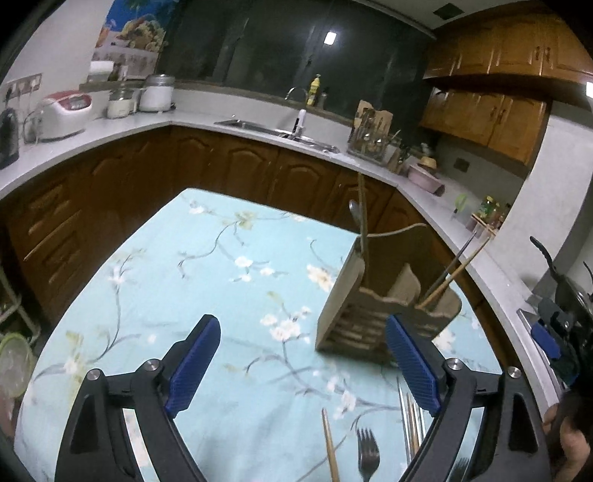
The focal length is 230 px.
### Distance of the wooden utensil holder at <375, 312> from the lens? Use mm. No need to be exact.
Maybe 251 mm.

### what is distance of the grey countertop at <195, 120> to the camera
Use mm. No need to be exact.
Approximately 1323 mm.

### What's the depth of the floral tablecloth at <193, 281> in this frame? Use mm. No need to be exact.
325 mm.

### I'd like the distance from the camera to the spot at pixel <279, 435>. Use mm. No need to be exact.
Its depth is about 182 mm.

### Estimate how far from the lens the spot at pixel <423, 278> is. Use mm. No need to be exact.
The depth is 283 mm.

